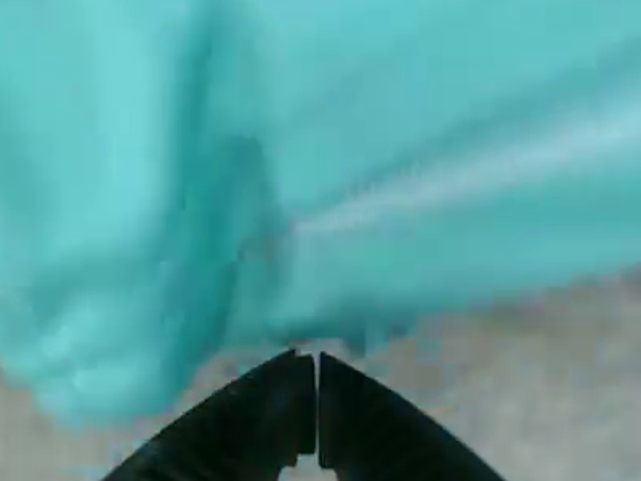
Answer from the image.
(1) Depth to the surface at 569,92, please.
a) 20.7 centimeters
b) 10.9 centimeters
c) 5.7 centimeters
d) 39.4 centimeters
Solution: b)
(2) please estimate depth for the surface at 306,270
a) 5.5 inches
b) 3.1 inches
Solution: a)
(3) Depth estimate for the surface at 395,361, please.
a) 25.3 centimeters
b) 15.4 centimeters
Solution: b)
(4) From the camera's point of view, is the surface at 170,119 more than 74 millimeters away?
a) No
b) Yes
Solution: b)
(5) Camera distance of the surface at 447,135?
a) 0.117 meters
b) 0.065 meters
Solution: a)
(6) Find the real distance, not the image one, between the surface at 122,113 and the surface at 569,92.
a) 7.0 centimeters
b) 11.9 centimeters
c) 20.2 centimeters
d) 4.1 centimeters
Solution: a)
